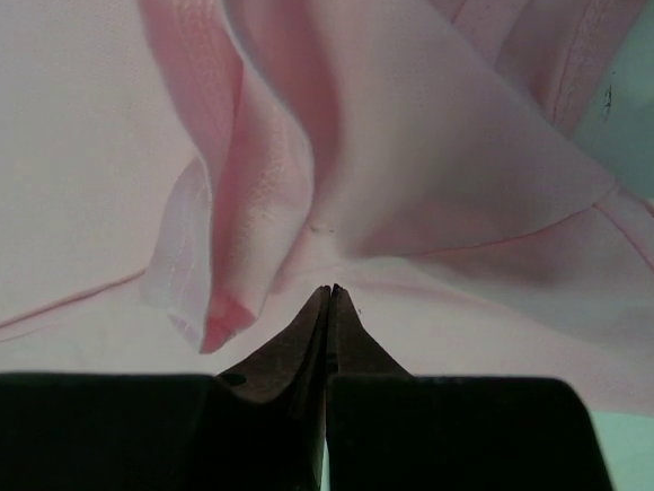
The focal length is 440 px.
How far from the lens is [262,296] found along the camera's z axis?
159 mm

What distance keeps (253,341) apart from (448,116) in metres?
0.136

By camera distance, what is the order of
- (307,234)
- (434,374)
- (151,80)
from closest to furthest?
1. (151,80)
2. (307,234)
3. (434,374)

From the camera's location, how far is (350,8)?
108 millimetres

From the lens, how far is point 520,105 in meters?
0.109

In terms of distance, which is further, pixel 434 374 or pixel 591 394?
pixel 434 374

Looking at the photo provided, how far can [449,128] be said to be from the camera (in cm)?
11.9

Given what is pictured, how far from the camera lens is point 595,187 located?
0.361 ft

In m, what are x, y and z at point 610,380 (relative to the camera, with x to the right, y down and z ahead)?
(0.103, 0.049, 0.155)

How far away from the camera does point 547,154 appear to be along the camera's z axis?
111 mm

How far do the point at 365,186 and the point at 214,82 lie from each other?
54 mm

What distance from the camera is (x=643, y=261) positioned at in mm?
117

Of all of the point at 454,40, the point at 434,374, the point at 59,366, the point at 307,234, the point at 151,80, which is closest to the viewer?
the point at 454,40

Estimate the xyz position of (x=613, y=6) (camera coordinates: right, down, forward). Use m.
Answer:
(0.069, -0.058, 0.102)

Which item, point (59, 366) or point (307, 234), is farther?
point (59, 366)

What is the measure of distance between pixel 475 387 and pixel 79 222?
188 millimetres

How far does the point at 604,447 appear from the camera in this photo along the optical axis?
0.687 feet

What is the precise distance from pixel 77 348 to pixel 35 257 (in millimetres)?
63

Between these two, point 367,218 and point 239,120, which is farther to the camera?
point 367,218

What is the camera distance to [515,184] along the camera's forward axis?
0.119 m

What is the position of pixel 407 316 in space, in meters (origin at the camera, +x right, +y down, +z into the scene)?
(0.032, 0.028, 0.176)

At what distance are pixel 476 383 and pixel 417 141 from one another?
0.333ft

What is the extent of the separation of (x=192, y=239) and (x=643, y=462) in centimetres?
23.7
